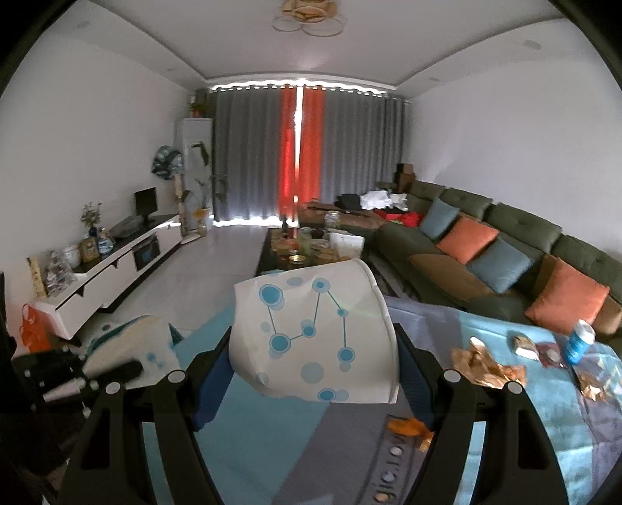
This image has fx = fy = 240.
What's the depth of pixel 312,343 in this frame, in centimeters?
10.2 cm
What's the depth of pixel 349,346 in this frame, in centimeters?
9.9 cm
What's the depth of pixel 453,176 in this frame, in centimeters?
238.2 cm
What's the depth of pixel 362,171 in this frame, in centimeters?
357.4 cm
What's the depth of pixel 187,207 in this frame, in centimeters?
294.4 cm
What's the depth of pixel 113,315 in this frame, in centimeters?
135.6 cm
